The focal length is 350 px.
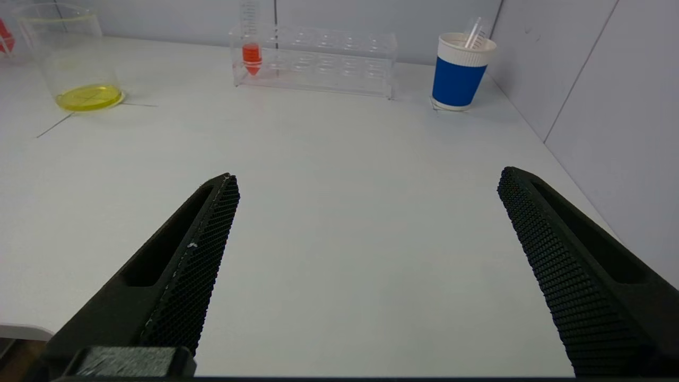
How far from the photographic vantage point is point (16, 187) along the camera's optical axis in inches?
12.17

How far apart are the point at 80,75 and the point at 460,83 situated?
473 millimetres

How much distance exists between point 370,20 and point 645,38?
427 millimetres

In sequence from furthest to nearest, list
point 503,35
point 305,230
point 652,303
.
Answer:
point 503,35 → point 305,230 → point 652,303

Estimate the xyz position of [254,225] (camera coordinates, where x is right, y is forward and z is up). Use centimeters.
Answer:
(-7.4, 29.3, -2.5)

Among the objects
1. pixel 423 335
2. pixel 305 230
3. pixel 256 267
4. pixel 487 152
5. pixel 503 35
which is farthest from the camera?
pixel 503 35

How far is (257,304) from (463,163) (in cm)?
27.7

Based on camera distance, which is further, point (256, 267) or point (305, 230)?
point (305, 230)

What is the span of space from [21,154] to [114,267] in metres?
0.209

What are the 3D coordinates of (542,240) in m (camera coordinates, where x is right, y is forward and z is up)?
(0.055, 0.095, -0.012)

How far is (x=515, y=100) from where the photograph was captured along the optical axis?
1.755ft

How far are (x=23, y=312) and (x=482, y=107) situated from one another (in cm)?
55.3

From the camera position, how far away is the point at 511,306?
0.249 metres

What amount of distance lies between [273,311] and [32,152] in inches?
12.60

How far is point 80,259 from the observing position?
25.3 centimetres

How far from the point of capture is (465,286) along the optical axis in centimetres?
26.0

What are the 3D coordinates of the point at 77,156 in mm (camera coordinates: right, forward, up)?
(-270, 349, 40)

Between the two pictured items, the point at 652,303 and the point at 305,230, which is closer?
the point at 652,303

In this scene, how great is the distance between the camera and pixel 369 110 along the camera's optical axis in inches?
19.04

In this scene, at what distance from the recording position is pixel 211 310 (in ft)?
0.749

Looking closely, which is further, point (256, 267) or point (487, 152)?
point (487, 152)

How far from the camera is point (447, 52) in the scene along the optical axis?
45.4cm

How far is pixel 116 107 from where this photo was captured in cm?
43.7
